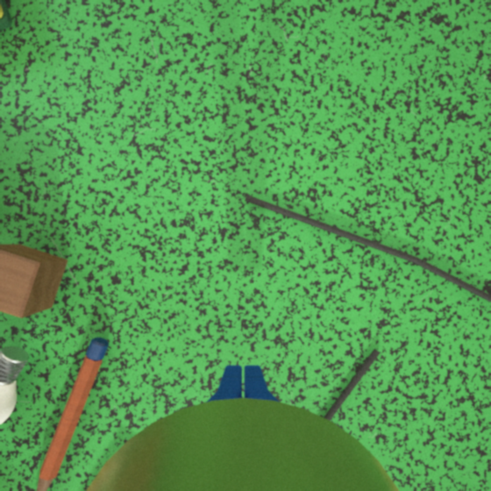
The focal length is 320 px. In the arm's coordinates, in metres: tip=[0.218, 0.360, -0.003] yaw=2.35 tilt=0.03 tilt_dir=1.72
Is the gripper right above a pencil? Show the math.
Pencil: at (72, 412)
Going straight down, the gripper lands at: (242, 359)
Error right in the picture: about -0.092 m
Error up in the picture: about -0.025 m
Picture right, in the arm's axes = (cos(yaw), sin(yaw)) = (cos(2.35), sin(2.35)) = (-0.703, 0.711)
Picture up, in the arm's axes = (-sin(yaw), cos(yaw)) = (-0.711, -0.703)
Move = error right * picture right + error up * picture up = -0.092 * (-0.703, 0.711) + (-0.025) * (-0.711, -0.703) = (0.082, -0.048) m
Goal = tip + move = (0.218, 0.360) + (0.082, -0.048) = (0.300, 0.312) m
Length of the move = sqrt(0.082^2 + (-0.048)^2) = 0.095 m
Lined up (within 0.02 m)? 0.095 >= 0.02, so no
